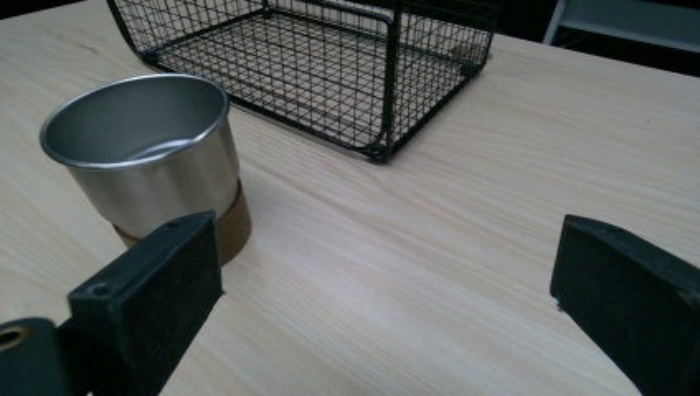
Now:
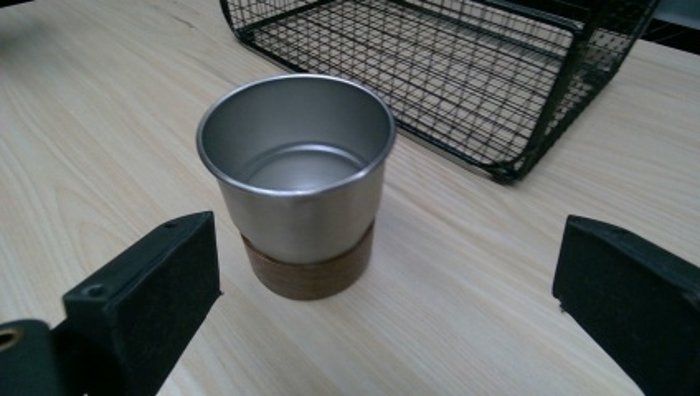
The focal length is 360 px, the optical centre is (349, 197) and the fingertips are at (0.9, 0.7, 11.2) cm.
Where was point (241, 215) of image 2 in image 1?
[106, 204]
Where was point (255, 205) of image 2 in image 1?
[113, 187]
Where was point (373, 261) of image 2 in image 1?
[253, 240]
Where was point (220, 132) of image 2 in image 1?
[76, 130]
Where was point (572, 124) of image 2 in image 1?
[443, 109]
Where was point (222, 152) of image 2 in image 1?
[81, 148]
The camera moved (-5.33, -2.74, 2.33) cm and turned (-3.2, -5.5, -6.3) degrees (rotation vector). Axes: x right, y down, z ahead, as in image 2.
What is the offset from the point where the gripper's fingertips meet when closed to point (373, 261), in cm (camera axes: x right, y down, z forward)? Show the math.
In image 1: (253, 240)
Lens distortion: small
With the camera's turn undone = (253, 240) rotated by (3.2, 5.5, 6.3) degrees = (287, 210)
Parallax in x = 287 - 373 = -86 px
Pixels from centre = 287 - 349 = -62 px
Depth = (focal length * move right - pixels from centre * move ahead) / parallax = (360 * (-5.33) - (-62) * 2.33) / (-86) = (-1918.8 - (-144.46)) / (-86) = -1774.34 / (-86) = 20.6 cm
Right of the camera = (x - centre x) * depth / focal length = (373 - 349) * 20.6 / 360 = 1.4 cm
Down from the camera = (y - centre y) * depth / focal length = (261 - 197) * 20.6 / 360 = 3.7 cm
From the fingertips = (right, down, depth) - fingertips = (1.4, 3.7, 20.6) - (0.9, 0.7, 11.2) = (0.5, 3.0, 9.4) cm
Would the fingertips close on that exact spot? no
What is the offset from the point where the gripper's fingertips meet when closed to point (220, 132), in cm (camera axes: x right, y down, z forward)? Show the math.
In image 1: (76, 130)
Lens distortion: small
With the camera's turn undone = (76, 130) rotated by (3.2, 5.5, 6.3) degrees = (133, 88)
Parallax in x = 133 - 220 = -87 px
Pixels from centre = 133 - 349 = -216 px
Depth = (focal length * move right - pixels from centre * move ahead) / parallax = (360 * (-5.33) - (-216) * 2.33) / (-87) = (-1918.8 - (-503.28)) / (-87) = -1415.52 / (-87) = 16.3 cm
Right of the camera = (x - centre x) * depth / focal length = (220 - 349) * 16.3 / 360 = -5.8 cm
Down from the camera = (y - centre y) * depth / focal length = (132 - 197) * 16.3 / 360 = -2.9 cm
From the fingertips = (right, down, depth) - fingertips = (-5.8, -2.9, 16.3) - (0.9, 0.7, 11.2) = (-6.7, -3.6, 5.1) cm
Would the fingertips close on that exact spot? no
